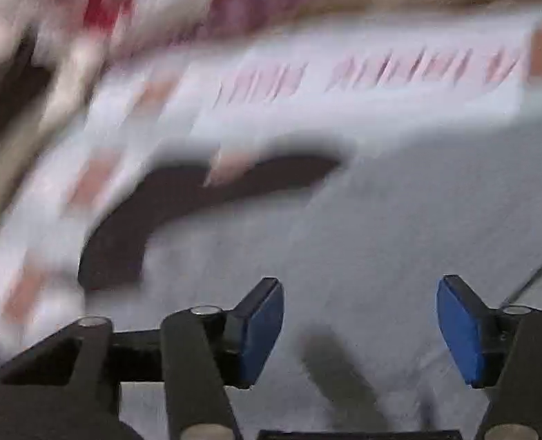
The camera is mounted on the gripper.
* **the surface at [41, 83]/the surface at [303, 180] farther from lens:** the surface at [41, 83]
* **distant one of the surface at [487, 278], the surface at [265, 51]:** the surface at [265, 51]
* **camera distance difference the surface at [271, 153] vs the surface at [378, 257]:** 119 mm
* **the surface at [306, 155] observed depth:** 343 mm
* **real distance the surface at [271, 153] to the surface at [378, 257]:** 146 mm
* **d(the surface at [306, 155], the surface at [487, 278]):** 166 mm
